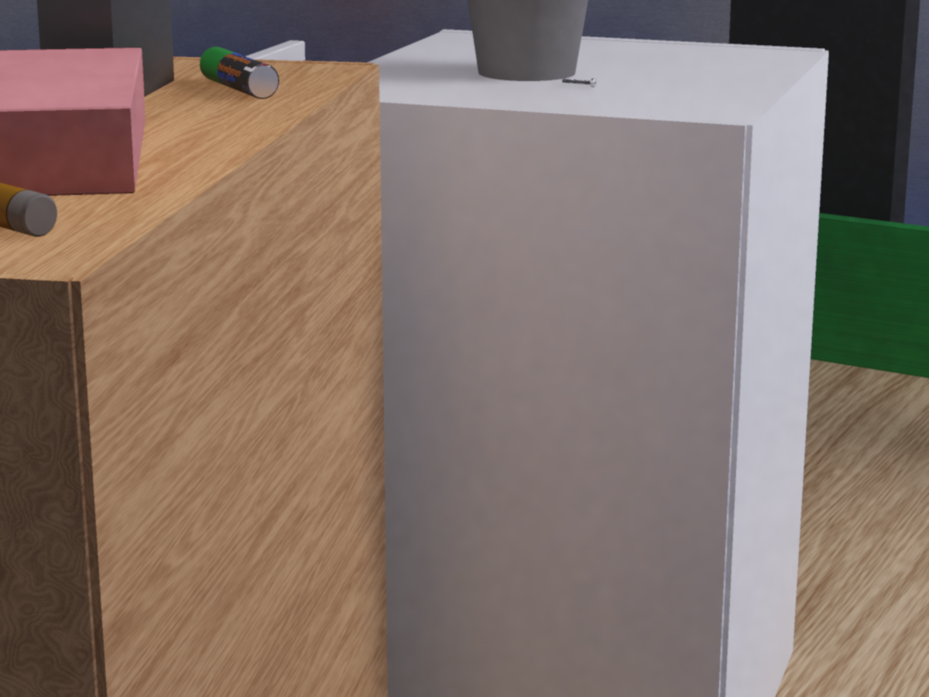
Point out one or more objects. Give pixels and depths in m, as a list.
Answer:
- battery (239, 73): 0.978 m

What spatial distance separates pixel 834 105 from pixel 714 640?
1157mm

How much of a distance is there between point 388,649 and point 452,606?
60mm

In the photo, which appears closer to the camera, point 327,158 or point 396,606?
point 327,158

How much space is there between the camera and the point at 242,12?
470.8 cm

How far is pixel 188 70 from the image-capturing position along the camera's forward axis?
1060mm

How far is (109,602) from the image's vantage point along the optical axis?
2.284ft

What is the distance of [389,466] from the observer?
1.214 metres

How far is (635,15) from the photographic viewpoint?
4.352 m

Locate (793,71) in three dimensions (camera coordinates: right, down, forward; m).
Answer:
(0.218, -0.183, 1.250)

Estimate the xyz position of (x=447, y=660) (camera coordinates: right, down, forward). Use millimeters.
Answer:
(-11, 205, 1242)

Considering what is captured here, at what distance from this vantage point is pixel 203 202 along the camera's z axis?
30.64 inches

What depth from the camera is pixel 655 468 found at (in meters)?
1.154

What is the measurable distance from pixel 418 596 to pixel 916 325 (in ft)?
3.373

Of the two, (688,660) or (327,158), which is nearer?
(327,158)

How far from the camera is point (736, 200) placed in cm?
108.8

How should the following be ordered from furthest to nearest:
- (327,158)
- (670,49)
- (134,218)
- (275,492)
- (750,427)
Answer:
1. (670,49)
2. (750,427)
3. (327,158)
4. (275,492)
5. (134,218)

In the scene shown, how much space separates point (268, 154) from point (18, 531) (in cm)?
25.3
